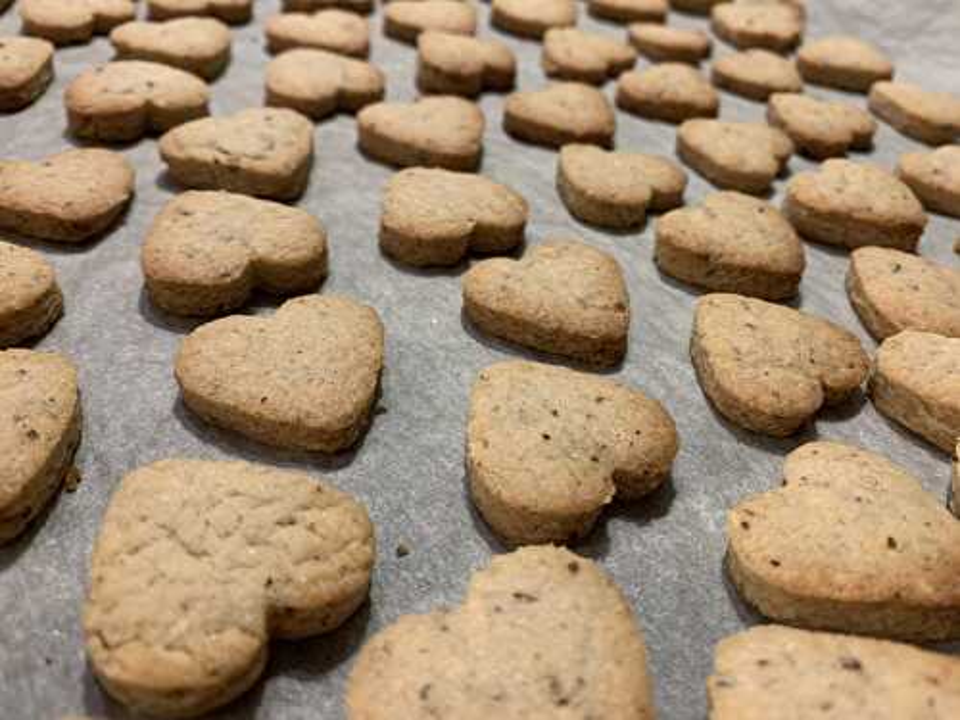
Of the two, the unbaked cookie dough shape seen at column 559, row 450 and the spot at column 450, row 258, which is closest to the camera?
The unbaked cookie dough shape seen at column 559, row 450.
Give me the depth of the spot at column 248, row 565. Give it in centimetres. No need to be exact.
25 centimetres.
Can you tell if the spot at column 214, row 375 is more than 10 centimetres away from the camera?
Yes.
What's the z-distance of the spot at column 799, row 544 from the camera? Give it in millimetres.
264 millimetres.
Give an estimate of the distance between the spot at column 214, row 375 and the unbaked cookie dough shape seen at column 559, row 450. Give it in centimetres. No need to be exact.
8 centimetres.
